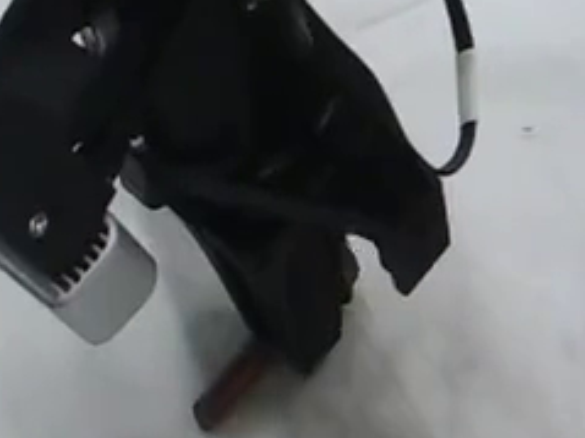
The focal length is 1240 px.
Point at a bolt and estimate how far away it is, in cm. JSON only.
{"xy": [243, 373], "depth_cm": 40.6}
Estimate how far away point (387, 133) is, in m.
0.341
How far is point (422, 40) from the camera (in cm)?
49.0
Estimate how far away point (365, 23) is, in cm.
49.3
